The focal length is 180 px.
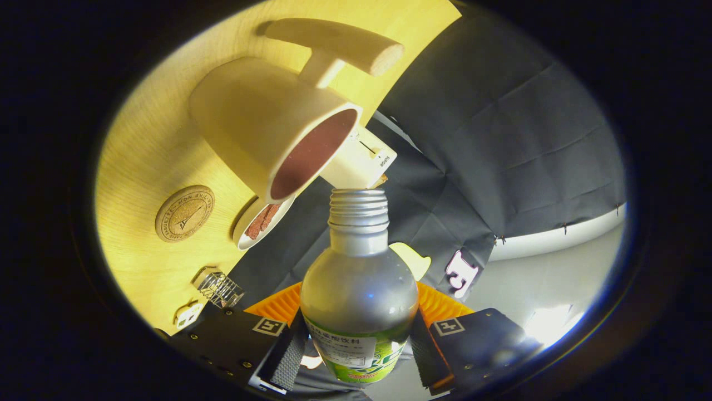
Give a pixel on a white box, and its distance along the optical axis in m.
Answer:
[364, 161], 0.403 m

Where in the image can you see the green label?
(360,355)

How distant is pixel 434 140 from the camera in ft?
2.98

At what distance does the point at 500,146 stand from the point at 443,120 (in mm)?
357

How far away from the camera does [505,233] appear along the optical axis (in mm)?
1216

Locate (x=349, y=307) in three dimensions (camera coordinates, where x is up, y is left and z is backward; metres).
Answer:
(-0.051, 0.005, -0.069)

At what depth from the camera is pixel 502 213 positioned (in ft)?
3.51

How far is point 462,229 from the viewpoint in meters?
1.06

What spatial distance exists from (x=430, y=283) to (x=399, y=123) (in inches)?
41.35

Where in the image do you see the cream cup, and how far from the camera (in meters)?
(272, 128), 0.063 meters

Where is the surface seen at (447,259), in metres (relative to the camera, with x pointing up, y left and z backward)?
(-0.352, -0.519, -0.963)

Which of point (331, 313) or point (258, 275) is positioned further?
point (258, 275)

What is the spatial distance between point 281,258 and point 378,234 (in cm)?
65.6

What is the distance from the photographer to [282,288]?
1.966 ft

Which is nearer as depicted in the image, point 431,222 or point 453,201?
point 431,222

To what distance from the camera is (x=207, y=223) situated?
19.1 centimetres

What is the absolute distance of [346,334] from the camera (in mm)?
67

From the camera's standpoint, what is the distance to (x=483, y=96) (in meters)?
0.53

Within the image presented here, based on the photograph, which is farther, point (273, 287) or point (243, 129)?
point (273, 287)

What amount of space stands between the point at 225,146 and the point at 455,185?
123.7 cm
